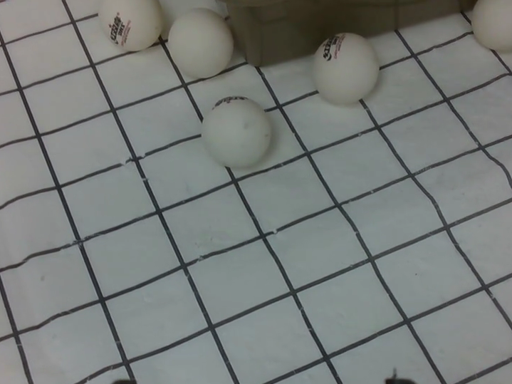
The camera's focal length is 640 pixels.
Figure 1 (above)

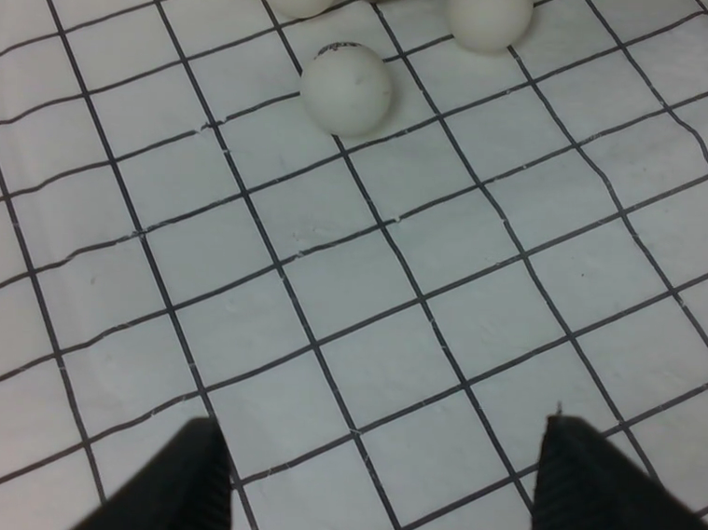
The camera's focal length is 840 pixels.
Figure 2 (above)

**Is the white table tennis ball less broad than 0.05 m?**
yes

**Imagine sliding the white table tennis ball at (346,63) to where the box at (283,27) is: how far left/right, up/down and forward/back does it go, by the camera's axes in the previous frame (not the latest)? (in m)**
left: 0.037; up: 0.021; forward: 0.000

